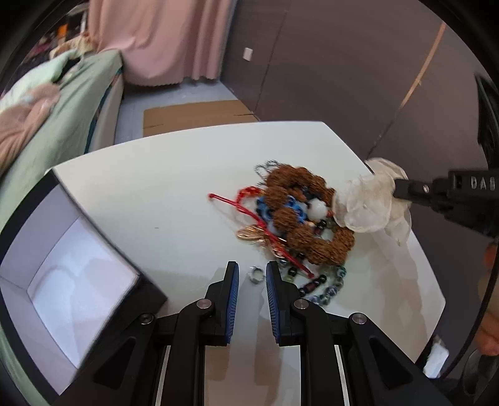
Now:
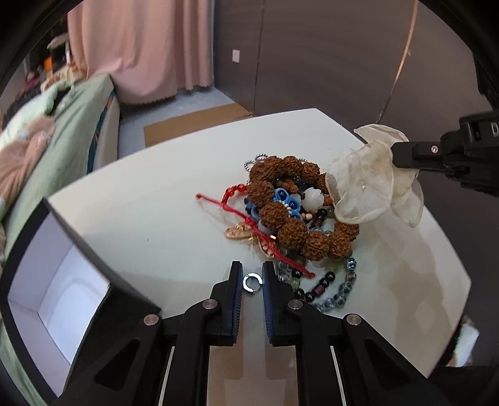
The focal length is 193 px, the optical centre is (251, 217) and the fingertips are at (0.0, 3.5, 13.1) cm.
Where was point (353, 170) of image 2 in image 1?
[359, 192]
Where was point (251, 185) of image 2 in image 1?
[269, 189]
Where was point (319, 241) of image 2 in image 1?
[322, 248]
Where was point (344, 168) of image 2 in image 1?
[353, 189]
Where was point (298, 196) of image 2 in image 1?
[304, 205]
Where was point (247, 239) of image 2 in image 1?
[259, 241]
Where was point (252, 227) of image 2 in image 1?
[264, 229]
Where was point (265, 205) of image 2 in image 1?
[279, 208]
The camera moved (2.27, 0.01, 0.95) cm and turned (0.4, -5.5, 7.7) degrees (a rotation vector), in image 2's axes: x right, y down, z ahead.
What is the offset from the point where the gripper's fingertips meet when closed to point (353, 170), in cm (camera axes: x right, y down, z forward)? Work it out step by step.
In image 1: (359, 192)
Lens distortion: too large to triangulate
Depth ≈ 11.9 cm
Right of the camera ≈ 7.2 cm
Down from the camera ≈ -3.3 cm
Offset = (right, down, depth) − fingertips = (7.2, -3.3, 11.9) − (0.0, 3.5, 13.1) = (7.2, -6.8, -1.2) cm
Between the fingers? no
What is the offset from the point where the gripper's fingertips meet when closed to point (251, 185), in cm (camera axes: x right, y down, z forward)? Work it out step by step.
In image 1: (269, 189)
Lens distortion: small
With the camera's turn undone = (269, 189) rotated by (-0.4, 5.5, -7.7) degrees = (284, 187)
Disparity in x = 284 − 251 = 33 px
Pixels from centre = 284 − 251 = 33 px
Depth = (focal length × move right − pixels from centre × move ahead) / disparity = (193 × 2.27 − 33 × 0.95) / 33 = (438.11 − 31.35) / 33 = 406.76 / 33 = 12.3 cm
Right of the camera = (x − centre x) × depth / focal length = (251 − 251) × 12.3 / 193 = 0.0 cm
Down from the camera = (y − centre y) × depth / focal length = (185 − 217) × 12.3 / 193 = -2.0 cm
Offset = (right, down, depth) − fingertips = (0.0, -2.0, 12.3) − (0.0, 3.5, 13.1) = (0.0, -5.5, -0.8) cm
Between the fingers? no
